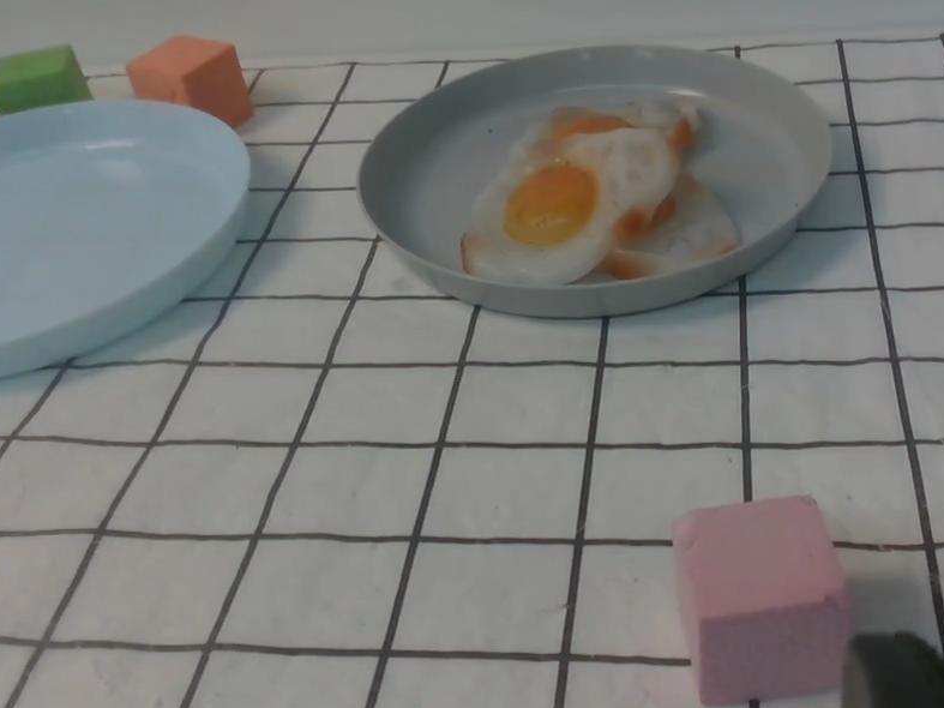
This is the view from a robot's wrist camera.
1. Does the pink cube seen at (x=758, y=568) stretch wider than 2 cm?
Yes.
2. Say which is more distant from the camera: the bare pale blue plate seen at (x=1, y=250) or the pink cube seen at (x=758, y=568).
The bare pale blue plate.
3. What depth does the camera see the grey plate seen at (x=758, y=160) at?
45.3 cm.
